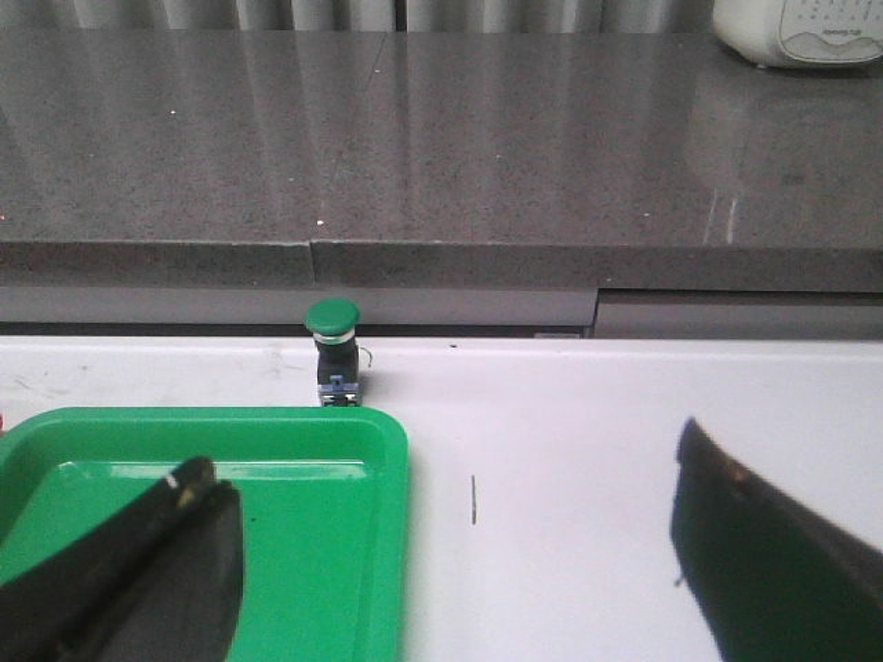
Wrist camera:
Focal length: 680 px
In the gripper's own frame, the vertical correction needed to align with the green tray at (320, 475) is 185 mm down.
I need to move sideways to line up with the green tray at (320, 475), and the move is 82 mm to the left.
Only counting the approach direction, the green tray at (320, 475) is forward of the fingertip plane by 284 mm.
